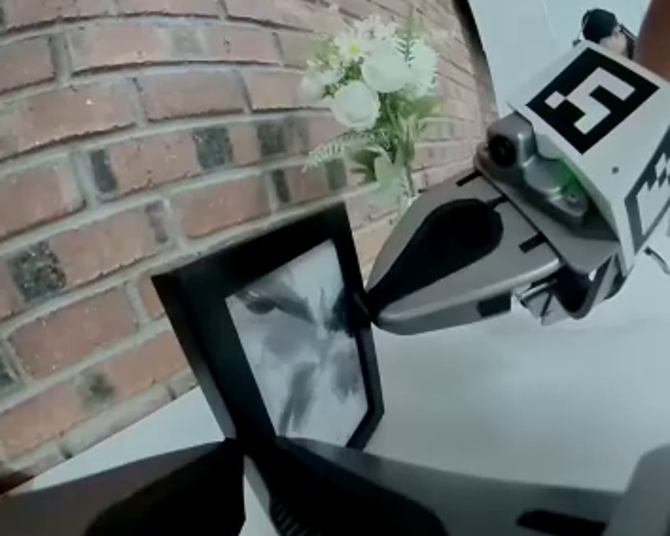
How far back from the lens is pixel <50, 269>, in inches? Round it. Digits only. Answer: 6
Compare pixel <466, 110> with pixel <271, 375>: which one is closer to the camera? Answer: pixel <271, 375>
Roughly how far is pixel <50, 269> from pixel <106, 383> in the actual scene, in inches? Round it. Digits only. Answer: 4
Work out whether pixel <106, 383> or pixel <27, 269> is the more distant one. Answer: pixel <106, 383>
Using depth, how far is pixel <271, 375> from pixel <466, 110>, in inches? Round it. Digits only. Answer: 42
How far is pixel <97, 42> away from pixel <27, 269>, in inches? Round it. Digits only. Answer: 8
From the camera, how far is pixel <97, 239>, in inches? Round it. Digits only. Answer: 7
